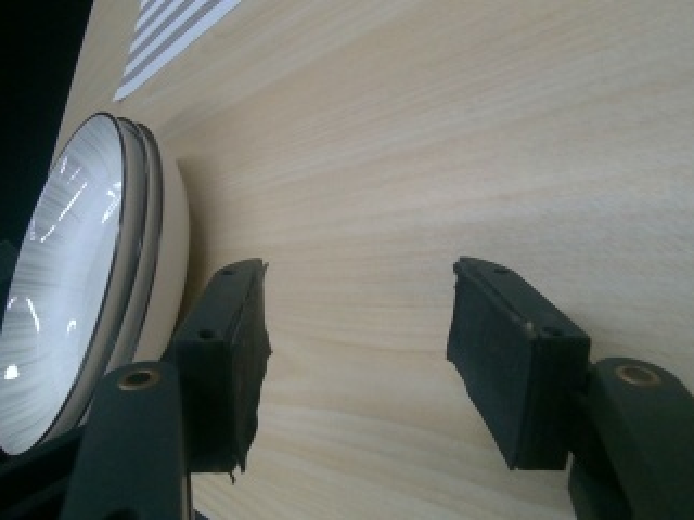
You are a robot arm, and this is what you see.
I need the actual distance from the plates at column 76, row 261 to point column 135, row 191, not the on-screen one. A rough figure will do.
14 centimetres.
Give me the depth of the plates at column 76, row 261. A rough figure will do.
30 centimetres.
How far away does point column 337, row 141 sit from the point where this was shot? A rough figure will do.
18 centimetres.
